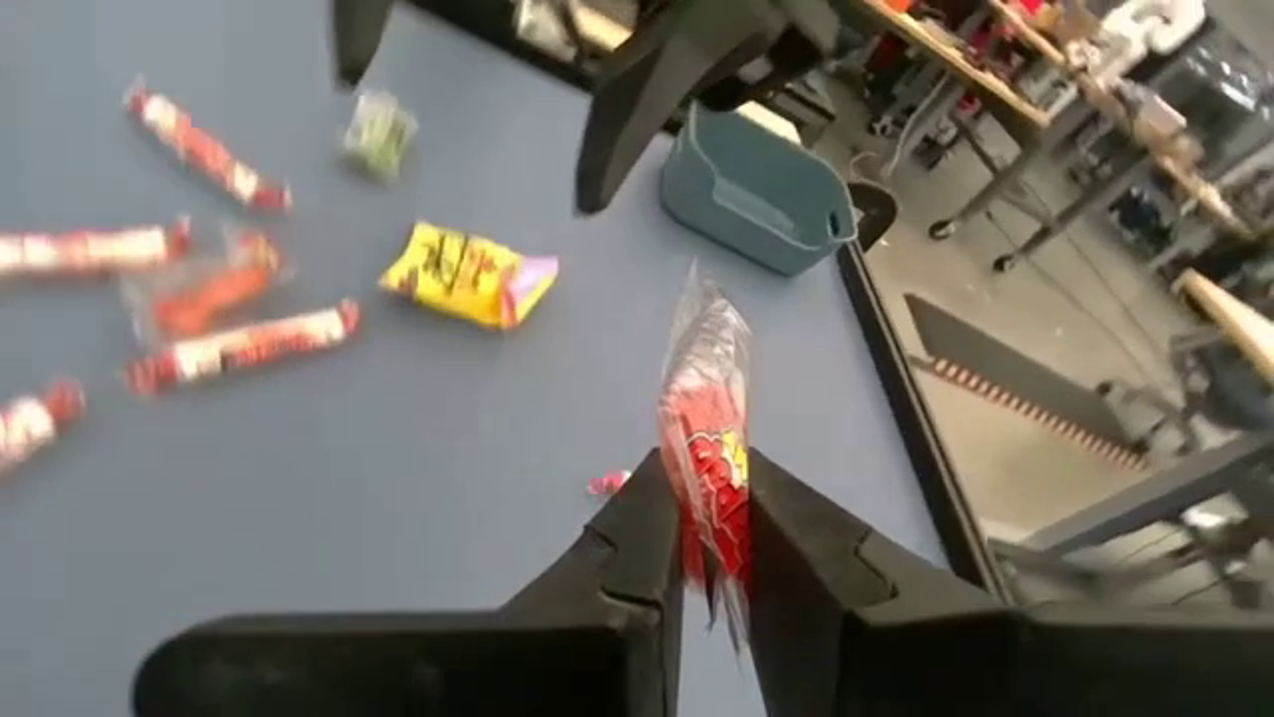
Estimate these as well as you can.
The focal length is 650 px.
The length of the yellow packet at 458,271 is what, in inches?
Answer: 2.8 in.
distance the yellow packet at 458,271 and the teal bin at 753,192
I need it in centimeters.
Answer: 32.2 cm.
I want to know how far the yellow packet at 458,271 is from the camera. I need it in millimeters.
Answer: 319 mm.
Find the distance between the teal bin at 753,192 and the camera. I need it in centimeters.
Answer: 55.9 cm.
